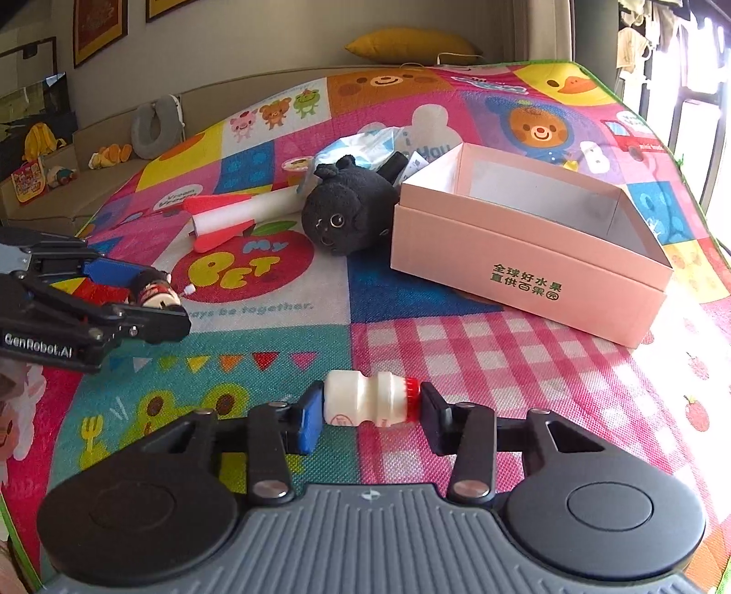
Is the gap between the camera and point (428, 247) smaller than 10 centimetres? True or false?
false
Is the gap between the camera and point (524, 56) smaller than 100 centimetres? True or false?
true
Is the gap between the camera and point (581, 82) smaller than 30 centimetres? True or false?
false
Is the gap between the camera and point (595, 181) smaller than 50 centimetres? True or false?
true
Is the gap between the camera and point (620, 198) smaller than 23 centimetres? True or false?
false
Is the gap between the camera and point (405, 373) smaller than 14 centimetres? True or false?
false
